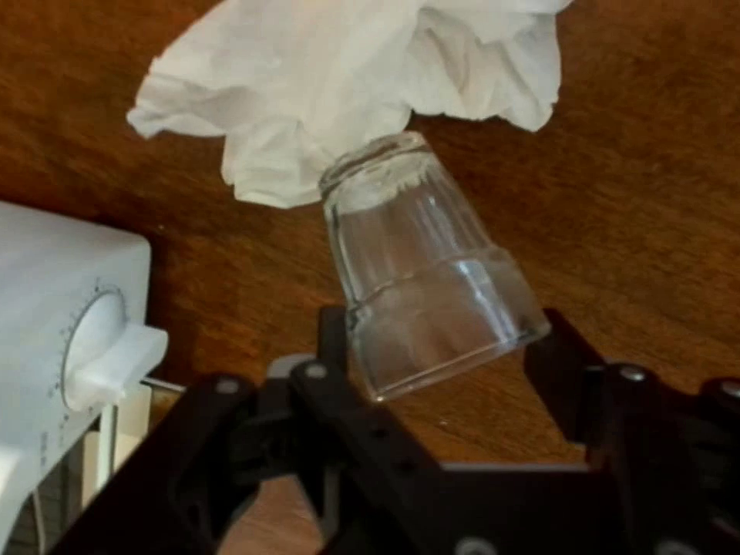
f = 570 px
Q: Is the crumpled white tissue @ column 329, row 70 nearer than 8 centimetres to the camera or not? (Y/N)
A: N
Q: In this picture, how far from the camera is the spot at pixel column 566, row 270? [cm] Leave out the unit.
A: 22.9
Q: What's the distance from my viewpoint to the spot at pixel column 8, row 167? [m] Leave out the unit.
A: 0.227
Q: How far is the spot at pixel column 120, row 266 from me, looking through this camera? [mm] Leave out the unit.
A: 192
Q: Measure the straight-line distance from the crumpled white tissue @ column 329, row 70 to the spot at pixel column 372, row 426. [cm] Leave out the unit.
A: 11.4
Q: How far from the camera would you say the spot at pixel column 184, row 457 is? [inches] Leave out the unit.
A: 3.7
